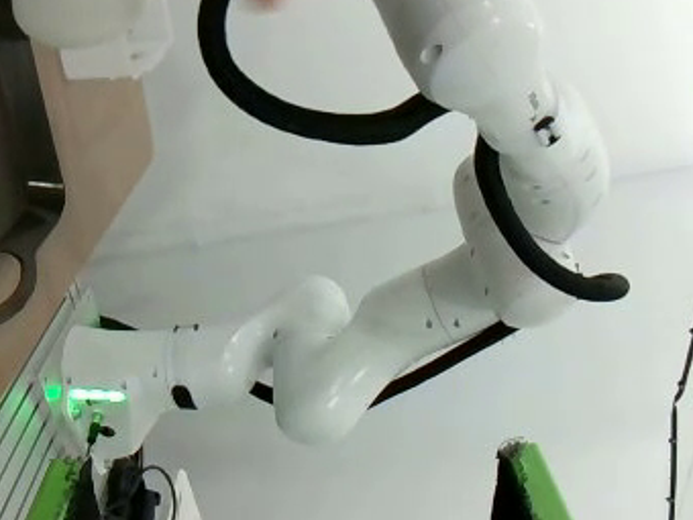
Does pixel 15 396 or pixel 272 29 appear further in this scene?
pixel 272 29

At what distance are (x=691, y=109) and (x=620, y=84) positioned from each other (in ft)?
0.63

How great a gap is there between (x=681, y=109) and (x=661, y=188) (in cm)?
20.2

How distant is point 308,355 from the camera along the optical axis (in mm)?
906

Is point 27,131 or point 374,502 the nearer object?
point 27,131

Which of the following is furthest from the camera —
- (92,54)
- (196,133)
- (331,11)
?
(196,133)

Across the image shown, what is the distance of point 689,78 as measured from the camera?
151.6 cm

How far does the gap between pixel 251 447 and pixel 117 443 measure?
1.08 meters

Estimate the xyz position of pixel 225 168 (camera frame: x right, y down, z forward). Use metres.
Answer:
(-0.282, -0.214, 1.703)

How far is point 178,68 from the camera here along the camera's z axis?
5.207 ft

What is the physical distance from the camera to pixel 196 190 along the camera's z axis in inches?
68.12

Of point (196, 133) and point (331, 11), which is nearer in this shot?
point (331, 11)

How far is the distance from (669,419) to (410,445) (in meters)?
0.79

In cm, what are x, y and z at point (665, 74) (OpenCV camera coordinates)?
(71.7, -40.4, 151.2)

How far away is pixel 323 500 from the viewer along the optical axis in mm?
2158

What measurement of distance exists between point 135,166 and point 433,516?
65.33 inches

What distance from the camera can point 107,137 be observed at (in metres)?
0.81

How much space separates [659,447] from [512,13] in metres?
2.02

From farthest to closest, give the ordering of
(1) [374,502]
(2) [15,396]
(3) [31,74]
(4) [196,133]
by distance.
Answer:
(1) [374,502] > (4) [196,133] > (2) [15,396] > (3) [31,74]

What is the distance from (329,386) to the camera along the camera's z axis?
33.94 inches

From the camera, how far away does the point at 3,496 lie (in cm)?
76.4

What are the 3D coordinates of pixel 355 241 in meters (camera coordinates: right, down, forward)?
(0.023, -0.044, 1.780)

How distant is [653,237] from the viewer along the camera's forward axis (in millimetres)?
1730
